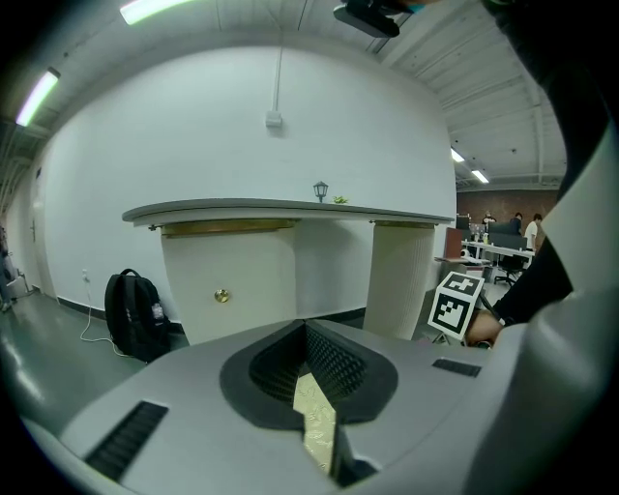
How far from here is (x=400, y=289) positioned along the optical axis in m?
0.547

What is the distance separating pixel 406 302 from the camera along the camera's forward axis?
1.771 feet

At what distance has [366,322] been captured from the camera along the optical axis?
2.395 ft

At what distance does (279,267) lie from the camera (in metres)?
0.329

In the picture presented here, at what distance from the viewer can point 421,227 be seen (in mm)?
469

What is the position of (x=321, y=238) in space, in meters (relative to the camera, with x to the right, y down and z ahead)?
(0.087, -0.053, 0.851)

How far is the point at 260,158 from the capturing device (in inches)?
27.43

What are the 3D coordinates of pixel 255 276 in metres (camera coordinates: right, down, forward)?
(-0.103, 0.058, 0.284)

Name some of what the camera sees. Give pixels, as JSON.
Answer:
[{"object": "black backpack", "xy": [137, 314]}]

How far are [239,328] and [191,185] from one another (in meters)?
0.785

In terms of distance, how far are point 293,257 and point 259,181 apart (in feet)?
1.745

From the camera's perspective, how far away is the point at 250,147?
0.674 metres

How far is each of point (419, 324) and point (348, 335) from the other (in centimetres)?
174.9

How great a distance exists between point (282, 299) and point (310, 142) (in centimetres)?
83.3

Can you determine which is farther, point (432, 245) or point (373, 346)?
point (432, 245)

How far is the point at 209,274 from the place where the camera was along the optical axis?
0.240 m

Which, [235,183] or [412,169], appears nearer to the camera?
[235,183]

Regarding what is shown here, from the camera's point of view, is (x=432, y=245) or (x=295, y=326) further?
(x=432, y=245)
